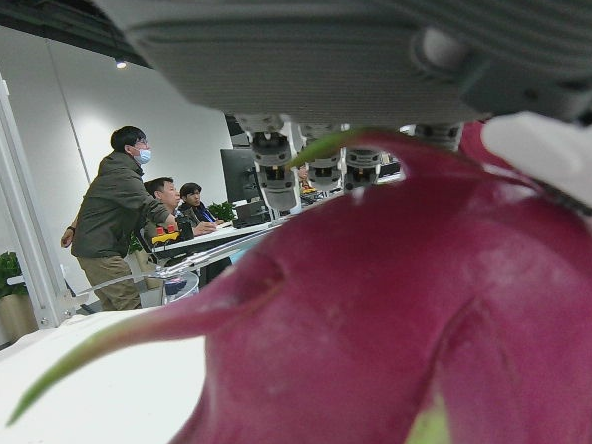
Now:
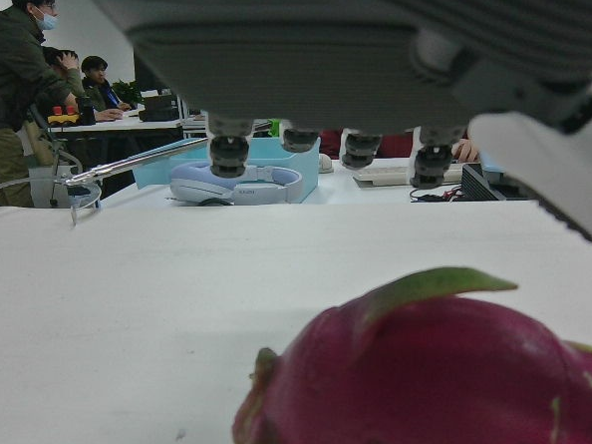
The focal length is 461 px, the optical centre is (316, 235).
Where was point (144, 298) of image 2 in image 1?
hidden
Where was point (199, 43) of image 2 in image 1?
on the gripper
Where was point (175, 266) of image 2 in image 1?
hidden
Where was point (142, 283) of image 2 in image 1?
hidden
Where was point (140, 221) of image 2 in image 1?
hidden
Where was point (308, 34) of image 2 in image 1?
on the gripper
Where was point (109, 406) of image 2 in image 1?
out of view
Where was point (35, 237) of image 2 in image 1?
hidden
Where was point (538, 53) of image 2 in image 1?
on the gripper
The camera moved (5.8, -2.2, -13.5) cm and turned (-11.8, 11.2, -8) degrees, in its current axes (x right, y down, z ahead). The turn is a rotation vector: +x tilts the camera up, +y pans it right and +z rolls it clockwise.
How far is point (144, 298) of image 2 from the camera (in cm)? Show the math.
Match in image 1: hidden, so can't triangulate
Depth by eye: about 37.5 cm
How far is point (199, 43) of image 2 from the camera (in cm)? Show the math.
Match in image 1: it moves with the camera, so can't triangulate
Depth by eye: about 8.0 cm
